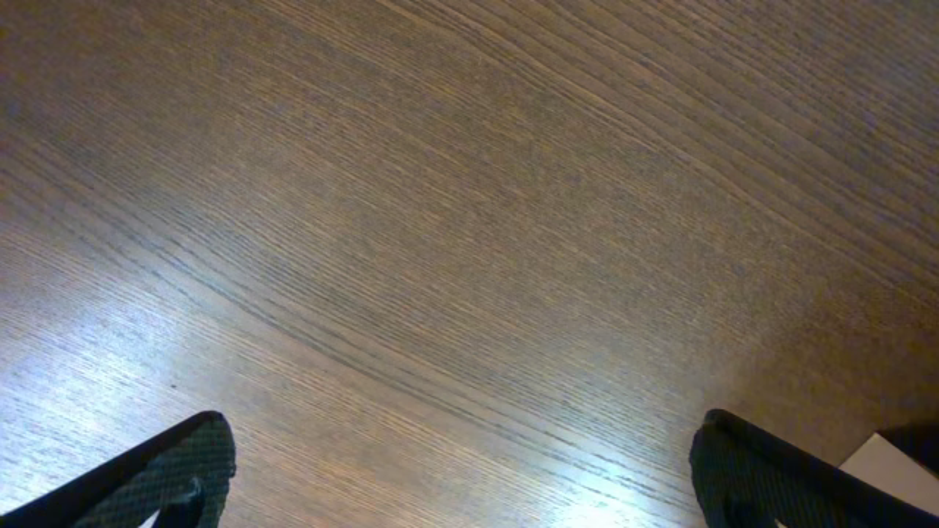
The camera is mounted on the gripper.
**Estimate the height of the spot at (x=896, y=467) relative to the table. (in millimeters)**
Its height is 23 mm.

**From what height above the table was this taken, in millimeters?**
The camera is at 224 mm.

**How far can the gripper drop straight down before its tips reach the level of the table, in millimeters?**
I'd estimate 140 mm.

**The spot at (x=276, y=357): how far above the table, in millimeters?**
It's 0 mm up.

